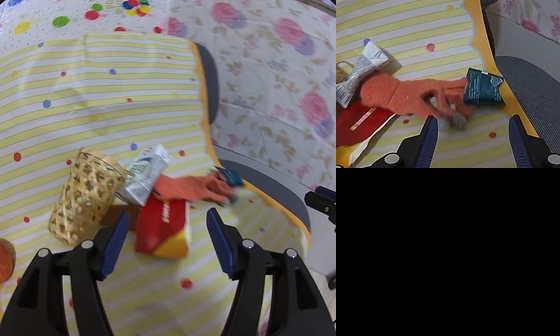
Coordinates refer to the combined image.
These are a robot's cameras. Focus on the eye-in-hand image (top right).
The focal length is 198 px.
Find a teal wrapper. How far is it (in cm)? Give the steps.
Location: (483, 90)
Opposite edges: (465, 86), (499, 90)
Apparent span = sqrt((499 - 465)^2 + (90 - 86)^2) = 34 px
Real span ≈ 4.6 cm
Depth = focal length * real span / apparent span = 198 * 4.6 / 34 = 26.8 cm
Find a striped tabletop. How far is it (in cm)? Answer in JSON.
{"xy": [406, 7], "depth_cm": 31.3}
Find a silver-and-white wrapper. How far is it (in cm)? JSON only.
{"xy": [356, 75], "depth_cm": 24.6}
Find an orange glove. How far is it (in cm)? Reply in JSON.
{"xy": [406, 95], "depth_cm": 27.3}
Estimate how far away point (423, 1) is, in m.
0.316
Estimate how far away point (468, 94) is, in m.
0.259
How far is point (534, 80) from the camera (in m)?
0.290
